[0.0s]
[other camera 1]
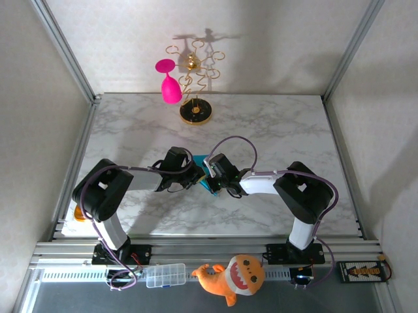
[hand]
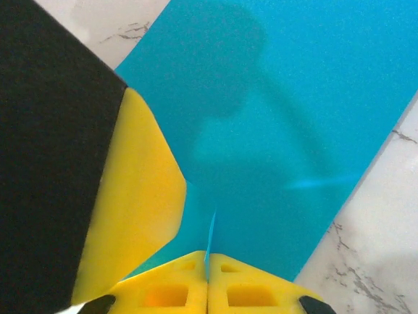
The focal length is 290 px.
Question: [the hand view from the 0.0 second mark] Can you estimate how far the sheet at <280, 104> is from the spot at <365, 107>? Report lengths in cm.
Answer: 3.0 centimeters

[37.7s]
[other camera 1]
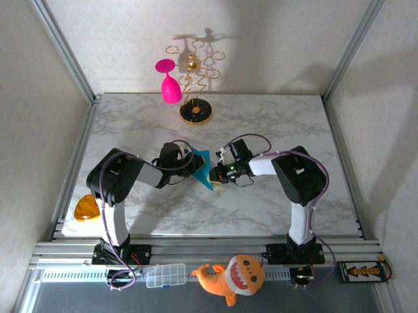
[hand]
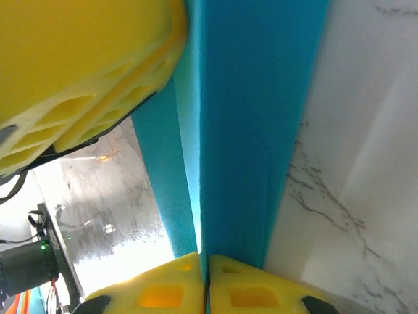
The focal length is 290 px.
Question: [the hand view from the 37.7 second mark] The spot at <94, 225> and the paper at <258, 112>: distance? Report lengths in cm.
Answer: 20.1 centimeters

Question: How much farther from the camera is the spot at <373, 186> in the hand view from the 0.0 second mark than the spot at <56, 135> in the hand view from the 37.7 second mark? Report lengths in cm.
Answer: 2.6 centimeters

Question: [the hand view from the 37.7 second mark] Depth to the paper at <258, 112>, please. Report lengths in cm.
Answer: 6.8 centimeters

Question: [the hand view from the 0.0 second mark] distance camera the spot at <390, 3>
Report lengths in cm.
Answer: 10.6 centimeters

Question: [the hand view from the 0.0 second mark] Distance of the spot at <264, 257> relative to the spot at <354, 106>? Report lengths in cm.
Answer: 6.1 centimeters

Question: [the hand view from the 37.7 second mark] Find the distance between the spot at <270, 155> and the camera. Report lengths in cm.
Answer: 7.0 centimeters

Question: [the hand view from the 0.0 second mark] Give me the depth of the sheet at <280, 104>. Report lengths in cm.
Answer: 10.4 centimeters

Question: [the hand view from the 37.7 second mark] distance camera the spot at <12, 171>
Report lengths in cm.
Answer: 7.6 centimeters

